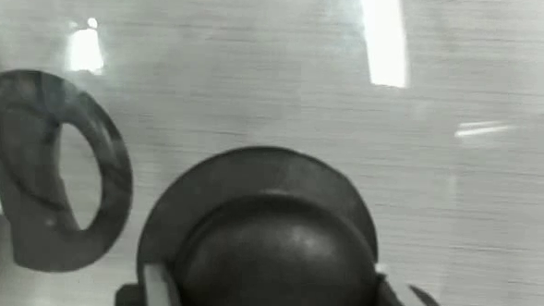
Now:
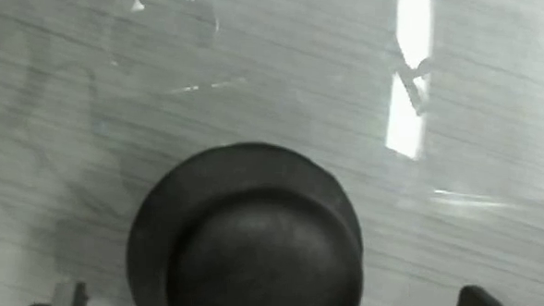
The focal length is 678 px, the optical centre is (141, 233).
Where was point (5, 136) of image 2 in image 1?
hidden
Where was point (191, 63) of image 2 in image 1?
[296, 129]
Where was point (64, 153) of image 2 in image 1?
hidden
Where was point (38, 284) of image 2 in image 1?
hidden
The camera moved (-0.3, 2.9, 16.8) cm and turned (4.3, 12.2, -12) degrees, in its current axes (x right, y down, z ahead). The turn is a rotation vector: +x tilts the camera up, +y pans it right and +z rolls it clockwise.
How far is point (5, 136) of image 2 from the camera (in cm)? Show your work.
Same point in image 1: hidden, so can't triangulate
Estimated depth ≈ 18.5 cm
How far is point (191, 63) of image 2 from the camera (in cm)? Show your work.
Same point in image 1: (296, 129)
Lens distortion: small
Corrected for the turn = (296, 129) rotated by (-4.3, -12.2, 12) degrees = (162, 201)
Parallax in y = 201 - 63 = 138 px
Pixels from centre = 201 - 233 = -32 px
Depth = (focal length · move down - pixels from centre · move ahead) / parallax = (678 · 2.9 - (-32) · 16.8) / 138 = (1966.2 - (-537.6)) / 138 = 2503.8 / 138 = 18.1 cm
